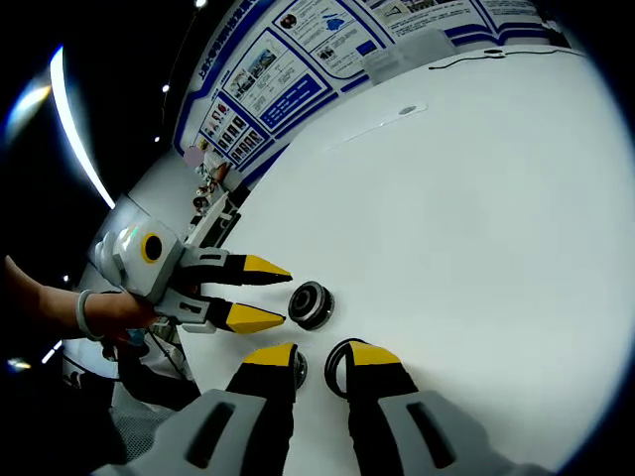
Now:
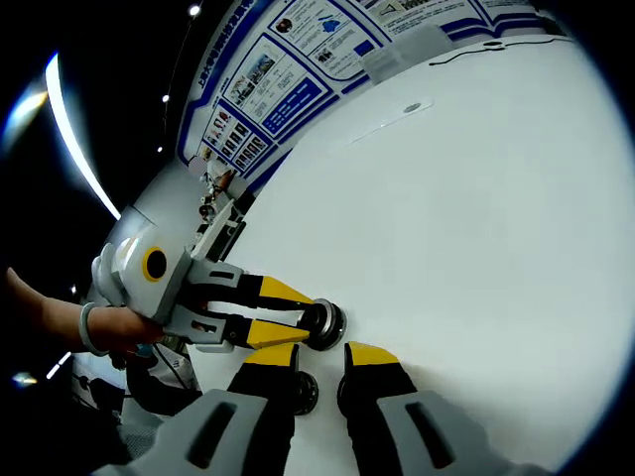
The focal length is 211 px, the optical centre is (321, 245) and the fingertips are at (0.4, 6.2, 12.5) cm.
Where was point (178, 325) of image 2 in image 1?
[167, 306]
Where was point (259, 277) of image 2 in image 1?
[243, 255]
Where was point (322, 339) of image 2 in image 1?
[310, 319]
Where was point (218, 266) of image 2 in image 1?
[208, 250]
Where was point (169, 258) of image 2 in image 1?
[164, 243]
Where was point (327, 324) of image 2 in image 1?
[316, 306]
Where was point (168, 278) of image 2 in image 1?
[162, 261]
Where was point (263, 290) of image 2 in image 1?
[246, 265]
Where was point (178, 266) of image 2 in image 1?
[171, 252]
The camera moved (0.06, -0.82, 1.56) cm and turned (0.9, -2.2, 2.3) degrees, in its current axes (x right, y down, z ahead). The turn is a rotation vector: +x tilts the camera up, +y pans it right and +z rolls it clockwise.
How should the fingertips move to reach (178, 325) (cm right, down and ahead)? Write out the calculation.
Match in image 1: (167, 306)
Lens distortion: too large to triangulate
Estimated depth ≈ 14.0 cm
Right of the camera ≈ -12.3 cm
Down from the camera ≈ 6.9 cm
From the fingertips = (right, down, depth) - fingertips = (-12.3, 6.9, 14.0) - (0.4, 6.2, 12.5) = (-12.7, 0.7, 1.5) cm
Between the fingers? no
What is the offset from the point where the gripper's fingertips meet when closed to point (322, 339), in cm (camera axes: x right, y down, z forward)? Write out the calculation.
Match in image 1: (310, 319)
Lens distortion: too large to triangulate
Estimated depth ≈ 15.1 cm
Right of the camera ≈ 0.1 cm
Down from the camera ≈ 7.3 cm
From the fingertips = (right, down, depth) - fingertips = (0.1, 7.3, 15.1) - (0.4, 6.2, 12.5) = (-0.3, 1.1, 2.6) cm
Between the fingers? no
